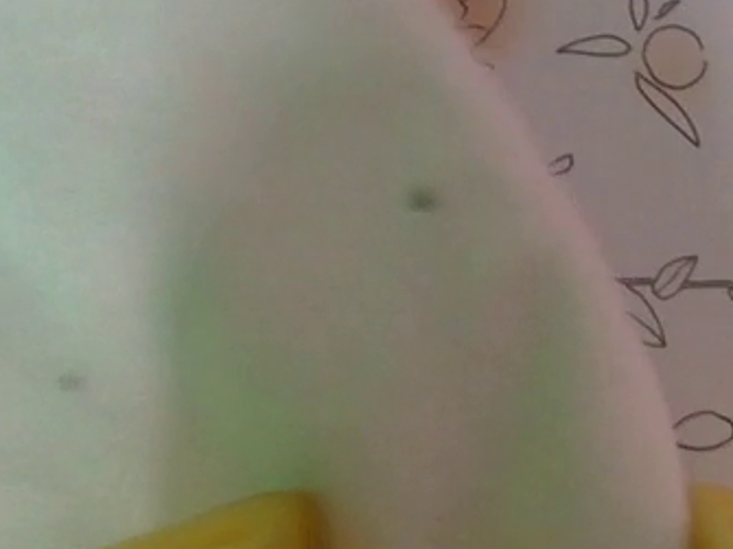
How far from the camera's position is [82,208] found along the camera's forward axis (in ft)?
0.31

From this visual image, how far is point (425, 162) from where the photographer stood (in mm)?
91

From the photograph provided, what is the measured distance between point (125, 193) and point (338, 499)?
4.0 centimetres

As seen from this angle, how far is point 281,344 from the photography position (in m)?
0.09

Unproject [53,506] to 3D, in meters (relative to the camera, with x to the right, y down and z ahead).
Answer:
(-0.033, 0.025, 0.098)

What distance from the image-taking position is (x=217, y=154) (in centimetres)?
9.4

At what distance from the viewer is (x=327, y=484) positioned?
0.09 metres

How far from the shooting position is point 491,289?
3.54 inches

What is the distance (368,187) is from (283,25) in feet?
0.07

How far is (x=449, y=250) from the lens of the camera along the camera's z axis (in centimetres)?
9.1

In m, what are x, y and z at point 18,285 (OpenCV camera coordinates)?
(-0.037, 0.001, 0.097)

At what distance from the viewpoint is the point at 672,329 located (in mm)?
97

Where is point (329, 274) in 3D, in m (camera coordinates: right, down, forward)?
(-0.004, 0.000, 0.093)

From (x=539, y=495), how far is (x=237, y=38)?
5.9 centimetres

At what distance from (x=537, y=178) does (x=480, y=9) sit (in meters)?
0.02

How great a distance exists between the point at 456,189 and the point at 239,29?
30 millimetres

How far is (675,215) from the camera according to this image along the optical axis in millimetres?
96
